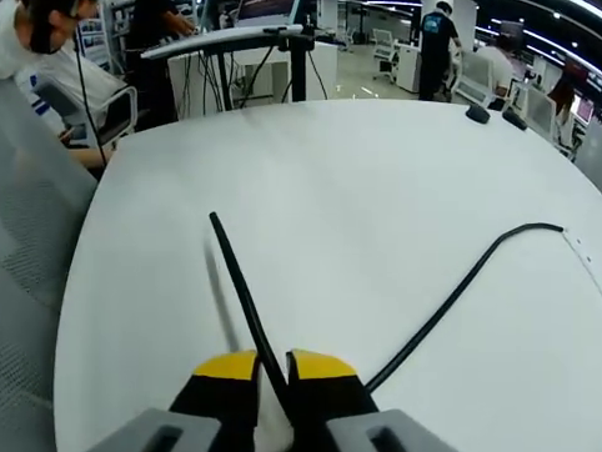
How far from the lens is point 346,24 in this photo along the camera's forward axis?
4.569 metres

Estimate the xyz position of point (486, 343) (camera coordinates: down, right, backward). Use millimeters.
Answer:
(82, 136, -141)

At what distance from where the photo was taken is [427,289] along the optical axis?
177 mm

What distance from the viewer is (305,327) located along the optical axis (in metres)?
0.154

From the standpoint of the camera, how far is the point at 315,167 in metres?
0.289

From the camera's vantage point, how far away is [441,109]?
52.9cm

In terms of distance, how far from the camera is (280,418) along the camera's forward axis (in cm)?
11.3

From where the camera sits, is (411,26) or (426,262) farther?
(411,26)

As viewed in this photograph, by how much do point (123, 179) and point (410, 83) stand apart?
13.571 feet

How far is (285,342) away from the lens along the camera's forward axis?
14.7cm

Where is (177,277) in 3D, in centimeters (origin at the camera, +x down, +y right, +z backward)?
(3.8, -9.0, -17.7)

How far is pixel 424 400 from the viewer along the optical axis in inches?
4.64

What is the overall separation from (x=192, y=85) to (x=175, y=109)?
20.8cm

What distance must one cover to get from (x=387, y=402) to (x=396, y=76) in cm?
447.7

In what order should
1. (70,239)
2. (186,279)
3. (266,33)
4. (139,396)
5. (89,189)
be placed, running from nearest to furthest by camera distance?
(139,396)
(186,279)
(70,239)
(89,189)
(266,33)

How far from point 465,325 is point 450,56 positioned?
12.332ft

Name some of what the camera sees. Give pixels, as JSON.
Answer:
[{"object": "cable", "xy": [242, 285]}]
